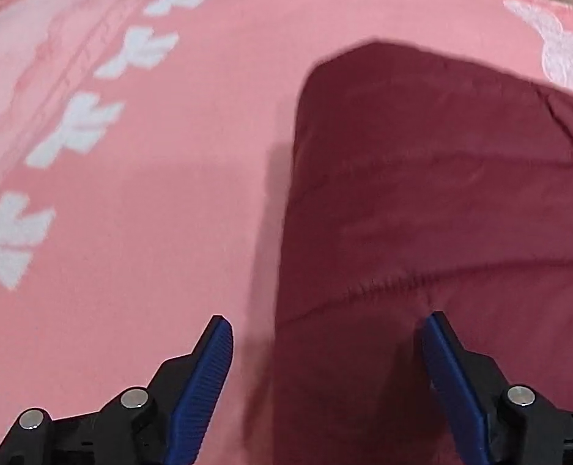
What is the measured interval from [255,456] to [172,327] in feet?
0.307

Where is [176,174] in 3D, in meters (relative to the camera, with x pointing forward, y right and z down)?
(0.299, -0.091, -0.047)

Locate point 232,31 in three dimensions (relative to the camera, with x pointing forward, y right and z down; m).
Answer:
(0.434, -0.075, -0.256)

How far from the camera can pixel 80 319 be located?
0.751 feet

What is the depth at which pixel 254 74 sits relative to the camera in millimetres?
377

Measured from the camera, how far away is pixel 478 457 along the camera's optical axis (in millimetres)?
57

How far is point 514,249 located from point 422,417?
7.2 cm

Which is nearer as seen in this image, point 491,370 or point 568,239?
point 491,370

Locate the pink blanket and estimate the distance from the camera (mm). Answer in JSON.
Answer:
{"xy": [133, 209], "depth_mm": 281}

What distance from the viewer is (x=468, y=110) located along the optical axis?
0.172m

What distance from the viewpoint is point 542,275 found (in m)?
0.118

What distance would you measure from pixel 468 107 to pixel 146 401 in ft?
0.622

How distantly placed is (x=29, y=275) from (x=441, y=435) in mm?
296

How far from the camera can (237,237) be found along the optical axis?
0.844 ft

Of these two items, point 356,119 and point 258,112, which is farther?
point 258,112

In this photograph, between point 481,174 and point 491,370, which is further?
point 481,174

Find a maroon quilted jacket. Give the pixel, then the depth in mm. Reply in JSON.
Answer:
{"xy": [481, 258], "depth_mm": 124}

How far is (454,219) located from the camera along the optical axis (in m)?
0.136

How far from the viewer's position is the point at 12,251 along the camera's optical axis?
263mm
